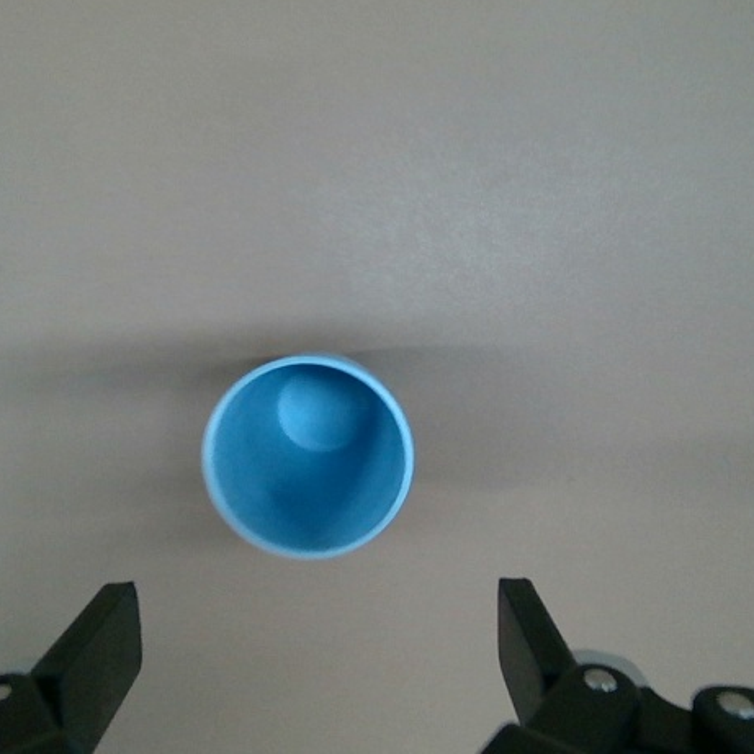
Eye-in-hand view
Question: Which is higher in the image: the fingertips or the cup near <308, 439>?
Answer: In the image, the cup near <308, 439> appears higher than the fingertips.

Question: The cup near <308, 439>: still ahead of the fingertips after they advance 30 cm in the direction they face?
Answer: no

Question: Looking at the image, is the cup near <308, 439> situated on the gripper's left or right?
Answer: From what I can see, left.

